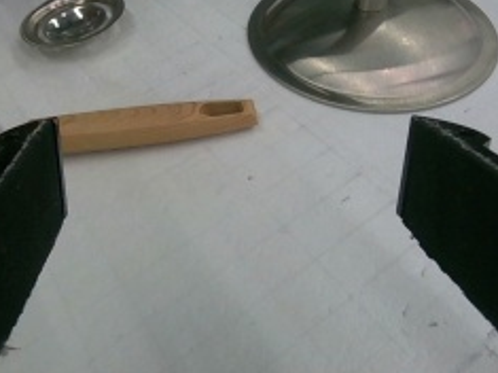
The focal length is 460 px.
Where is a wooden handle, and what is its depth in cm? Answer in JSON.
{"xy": [126, 128], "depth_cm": 23.2}
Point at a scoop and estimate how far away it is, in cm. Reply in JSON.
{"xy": [79, 13], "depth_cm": 32.4}
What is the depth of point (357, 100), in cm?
24.3
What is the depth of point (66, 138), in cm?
23.3
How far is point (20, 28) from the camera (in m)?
0.34
